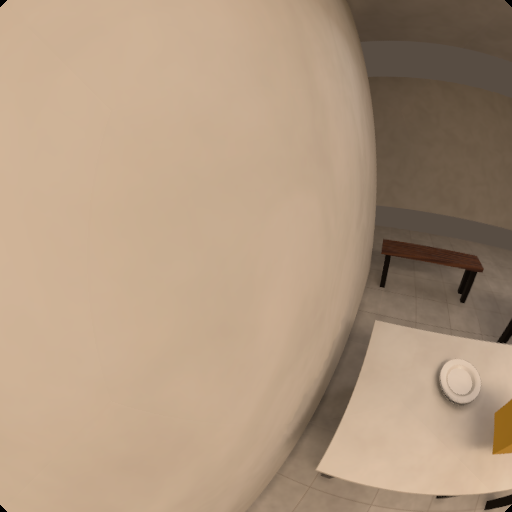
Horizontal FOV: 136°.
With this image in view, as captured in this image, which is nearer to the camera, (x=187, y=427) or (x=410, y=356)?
(x=187, y=427)

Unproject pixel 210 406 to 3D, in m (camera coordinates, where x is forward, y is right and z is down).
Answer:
(0.217, -0.056, 0.186)

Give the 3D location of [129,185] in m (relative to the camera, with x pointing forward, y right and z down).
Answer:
(0.115, -0.080, -0.045)

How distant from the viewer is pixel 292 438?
77.1 cm

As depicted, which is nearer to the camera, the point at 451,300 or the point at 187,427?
the point at 187,427

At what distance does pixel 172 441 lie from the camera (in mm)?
166

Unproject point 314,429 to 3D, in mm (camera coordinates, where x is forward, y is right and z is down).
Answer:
(1022, 373, 1106)

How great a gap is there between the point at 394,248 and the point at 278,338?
208.8 centimetres

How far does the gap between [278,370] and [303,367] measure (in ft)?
0.670

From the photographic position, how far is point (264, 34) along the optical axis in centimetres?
17.9

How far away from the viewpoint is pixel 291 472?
0.783 meters

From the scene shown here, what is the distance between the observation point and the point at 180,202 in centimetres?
15.1

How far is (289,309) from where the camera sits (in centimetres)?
36.2

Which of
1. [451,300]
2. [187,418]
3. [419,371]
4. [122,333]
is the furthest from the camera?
[451,300]

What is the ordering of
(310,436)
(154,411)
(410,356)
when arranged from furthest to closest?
(310,436), (410,356), (154,411)

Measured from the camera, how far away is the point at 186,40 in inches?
4.25

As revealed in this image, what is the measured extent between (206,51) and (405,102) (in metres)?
5.465

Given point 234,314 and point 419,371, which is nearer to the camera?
point 234,314

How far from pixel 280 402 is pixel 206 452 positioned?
0.877ft

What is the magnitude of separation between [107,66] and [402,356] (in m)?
1.185

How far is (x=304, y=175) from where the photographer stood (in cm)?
32.9

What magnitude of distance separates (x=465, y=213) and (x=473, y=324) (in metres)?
3.841

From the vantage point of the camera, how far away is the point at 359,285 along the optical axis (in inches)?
58.82
